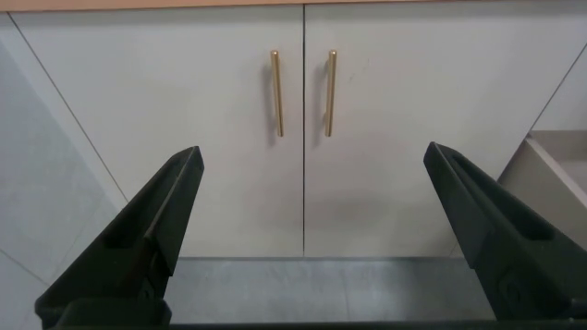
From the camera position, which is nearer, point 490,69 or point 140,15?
point 140,15

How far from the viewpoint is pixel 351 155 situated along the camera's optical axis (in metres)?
0.545

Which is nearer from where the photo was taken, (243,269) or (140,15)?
(140,15)

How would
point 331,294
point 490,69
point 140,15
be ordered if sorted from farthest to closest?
point 331,294 > point 490,69 > point 140,15

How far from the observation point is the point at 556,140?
1.740ft

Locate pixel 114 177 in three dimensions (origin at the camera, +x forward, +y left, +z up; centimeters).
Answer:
(56.6, 34.3, -2.3)

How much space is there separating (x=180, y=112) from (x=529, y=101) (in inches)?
21.75

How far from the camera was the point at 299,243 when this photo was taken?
74.1 centimetres

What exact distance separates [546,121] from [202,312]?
0.860m

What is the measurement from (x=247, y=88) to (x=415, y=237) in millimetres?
551

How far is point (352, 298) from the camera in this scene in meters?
0.812

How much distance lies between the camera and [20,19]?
37.3 cm

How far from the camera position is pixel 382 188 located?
60.6 centimetres

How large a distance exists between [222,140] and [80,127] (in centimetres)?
23.0

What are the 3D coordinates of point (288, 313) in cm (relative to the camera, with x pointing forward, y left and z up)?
(78.5, 1.4, -39.4)

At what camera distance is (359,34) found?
394mm

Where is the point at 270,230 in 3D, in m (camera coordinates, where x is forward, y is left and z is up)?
(0.700, 0.056, -0.153)

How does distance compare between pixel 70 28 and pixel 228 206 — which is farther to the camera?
pixel 228 206

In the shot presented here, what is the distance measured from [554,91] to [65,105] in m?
0.758

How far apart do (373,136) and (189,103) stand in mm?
306

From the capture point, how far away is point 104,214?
0.607 metres

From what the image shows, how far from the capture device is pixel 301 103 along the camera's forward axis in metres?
0.466

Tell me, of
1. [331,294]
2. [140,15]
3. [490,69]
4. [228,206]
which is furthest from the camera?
[331,294]
